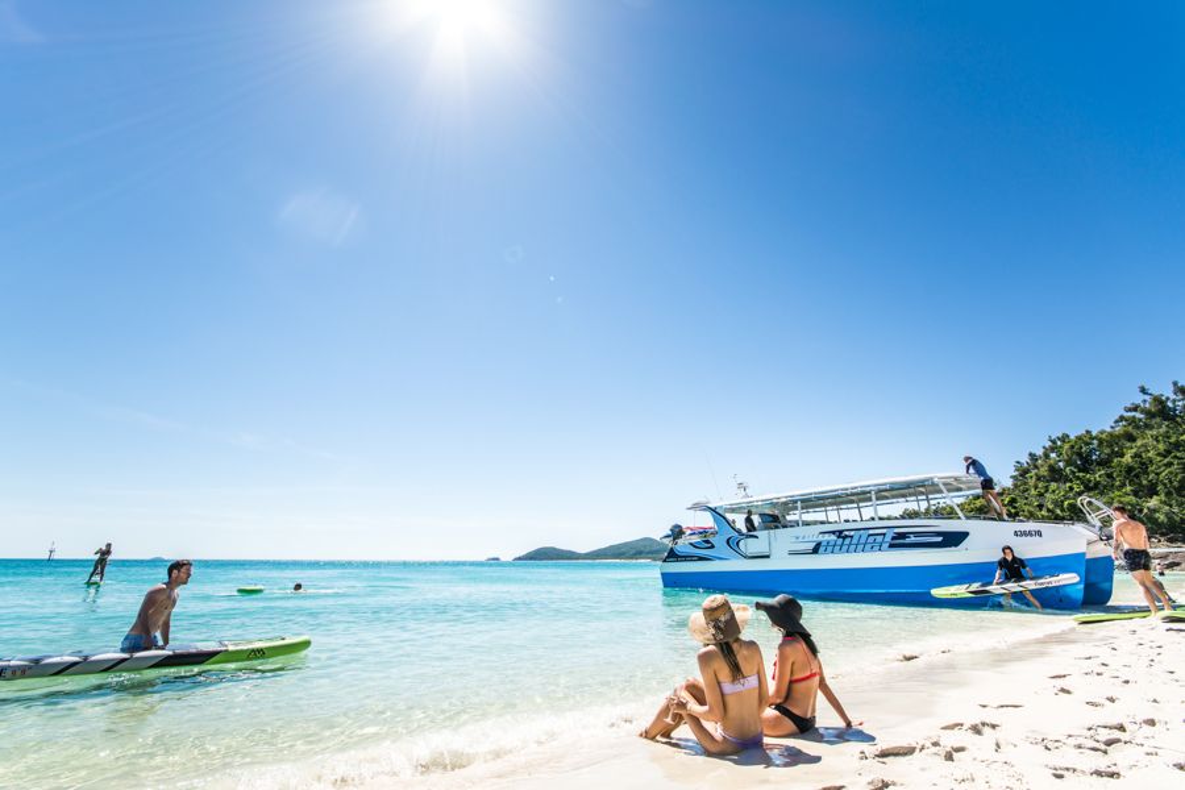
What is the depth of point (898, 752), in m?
4.012
